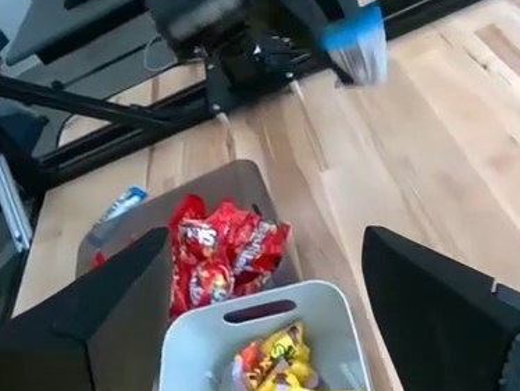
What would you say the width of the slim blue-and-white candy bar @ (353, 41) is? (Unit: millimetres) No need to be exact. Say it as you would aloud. Thirty-one millimetres.
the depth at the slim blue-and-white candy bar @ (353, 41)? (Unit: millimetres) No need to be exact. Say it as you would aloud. Two hundred thirty-four millimetres.
